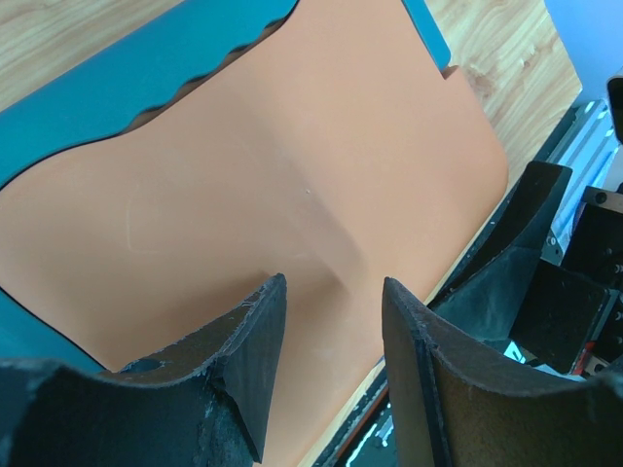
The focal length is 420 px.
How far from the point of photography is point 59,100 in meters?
0.123

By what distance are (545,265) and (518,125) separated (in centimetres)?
29.2

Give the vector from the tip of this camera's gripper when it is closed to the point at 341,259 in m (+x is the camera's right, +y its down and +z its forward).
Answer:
(0.005, -0.009, 0.014)

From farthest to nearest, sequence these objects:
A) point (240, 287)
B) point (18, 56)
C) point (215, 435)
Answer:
1. point (18, 56)
2. point (240, 287)
3. point (215, 435)

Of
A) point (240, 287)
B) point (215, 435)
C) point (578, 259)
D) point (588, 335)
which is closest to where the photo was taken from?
point (215, 435)

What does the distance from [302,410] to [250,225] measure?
0.235ft

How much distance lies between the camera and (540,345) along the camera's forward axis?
0.690ft

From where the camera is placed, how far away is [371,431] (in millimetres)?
363

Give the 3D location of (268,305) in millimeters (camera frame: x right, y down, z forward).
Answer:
(-12, 19, 115)

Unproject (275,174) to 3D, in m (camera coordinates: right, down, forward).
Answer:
(-0.012, -0.021, 0.151)

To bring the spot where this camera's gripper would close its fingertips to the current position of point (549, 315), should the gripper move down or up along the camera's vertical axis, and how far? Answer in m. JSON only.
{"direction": "down", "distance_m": 0.024}

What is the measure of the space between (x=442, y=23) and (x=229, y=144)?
1.121ft

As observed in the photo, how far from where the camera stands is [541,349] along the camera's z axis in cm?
20.9

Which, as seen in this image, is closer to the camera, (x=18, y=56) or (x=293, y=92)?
(x=293, y=92)

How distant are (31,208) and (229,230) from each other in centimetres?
5.5

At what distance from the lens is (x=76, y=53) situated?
0.257 metres

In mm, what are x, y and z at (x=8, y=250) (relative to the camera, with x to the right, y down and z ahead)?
(-81, 5, 115)

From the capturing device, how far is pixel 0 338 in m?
0.116

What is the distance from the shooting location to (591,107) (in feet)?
1.745

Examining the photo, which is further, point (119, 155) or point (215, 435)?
point (119, 155)

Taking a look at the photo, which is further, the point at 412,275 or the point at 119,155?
the point at 412,275

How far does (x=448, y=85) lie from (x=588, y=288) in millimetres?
118

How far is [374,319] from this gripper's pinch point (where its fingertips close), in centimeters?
3.3

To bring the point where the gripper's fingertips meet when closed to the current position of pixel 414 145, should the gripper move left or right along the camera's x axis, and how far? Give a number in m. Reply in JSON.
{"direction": "right", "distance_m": 0.038}

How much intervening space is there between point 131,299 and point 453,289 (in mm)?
139

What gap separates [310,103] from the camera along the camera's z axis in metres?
0.157

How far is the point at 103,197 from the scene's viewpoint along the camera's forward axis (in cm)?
12.6
